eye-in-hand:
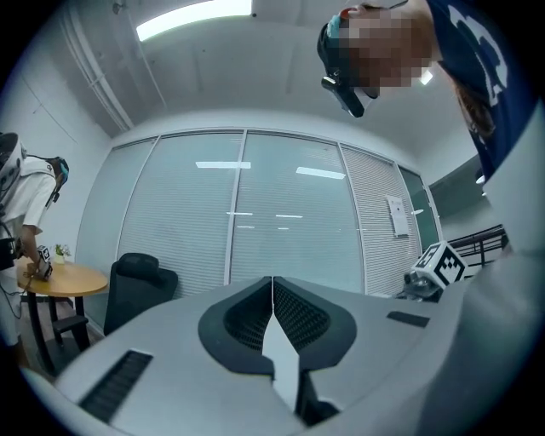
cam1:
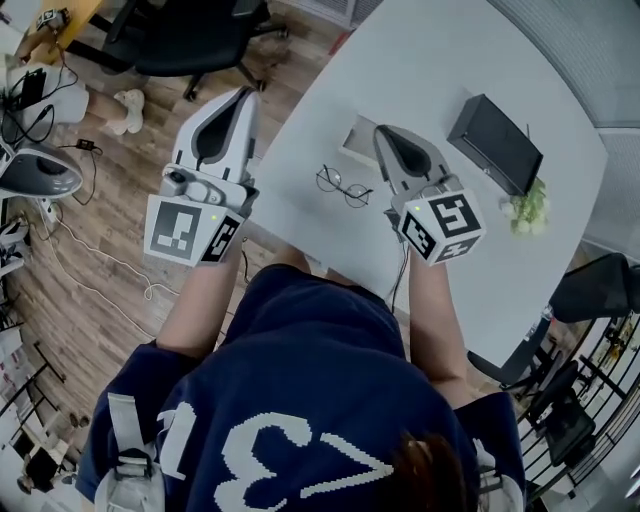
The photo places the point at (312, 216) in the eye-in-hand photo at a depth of 40.2 in.
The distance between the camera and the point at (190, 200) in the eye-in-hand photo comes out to 37.5 in.
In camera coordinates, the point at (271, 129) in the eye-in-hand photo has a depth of 49.9 in.
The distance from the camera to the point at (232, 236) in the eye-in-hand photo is 35.2 in.
